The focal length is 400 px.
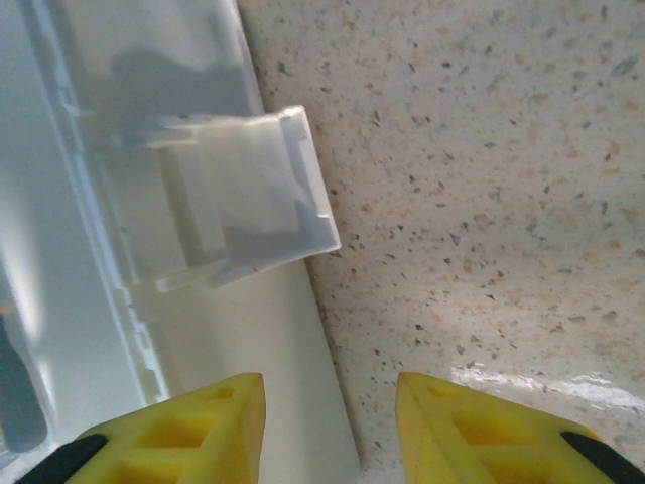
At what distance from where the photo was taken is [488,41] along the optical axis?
95 mm

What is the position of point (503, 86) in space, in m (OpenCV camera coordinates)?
(0.044, -0.039, 0.095)

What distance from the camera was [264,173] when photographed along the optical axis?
0.409ft

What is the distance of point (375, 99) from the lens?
0.12 m

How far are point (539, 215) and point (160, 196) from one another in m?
0.09

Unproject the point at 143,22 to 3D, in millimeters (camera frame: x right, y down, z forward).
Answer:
(-48, -59, 103)

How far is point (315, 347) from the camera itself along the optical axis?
14.4cm

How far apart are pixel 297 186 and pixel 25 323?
13.8cm

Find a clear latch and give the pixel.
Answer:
(252, 192)

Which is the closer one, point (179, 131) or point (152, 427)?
point (152, 427)

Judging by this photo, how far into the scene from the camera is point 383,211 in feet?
0.41

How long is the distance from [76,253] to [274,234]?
4.54 inches

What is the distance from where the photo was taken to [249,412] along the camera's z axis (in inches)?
2.99

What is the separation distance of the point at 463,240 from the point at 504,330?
0.090ft

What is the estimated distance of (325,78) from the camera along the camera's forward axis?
126mm

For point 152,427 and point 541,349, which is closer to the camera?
point 152,427

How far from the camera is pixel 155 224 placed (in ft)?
0.31

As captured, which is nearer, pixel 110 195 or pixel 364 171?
pixel 110 195
